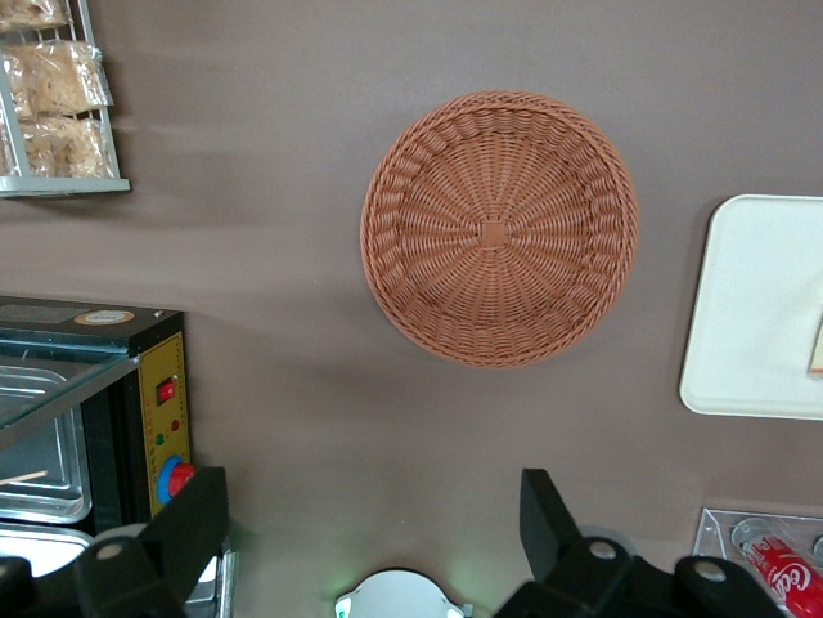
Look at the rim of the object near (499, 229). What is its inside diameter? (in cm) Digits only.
27.5
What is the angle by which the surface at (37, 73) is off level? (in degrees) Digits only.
5
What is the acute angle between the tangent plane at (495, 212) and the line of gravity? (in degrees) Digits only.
88
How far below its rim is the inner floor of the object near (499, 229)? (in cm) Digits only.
4.6
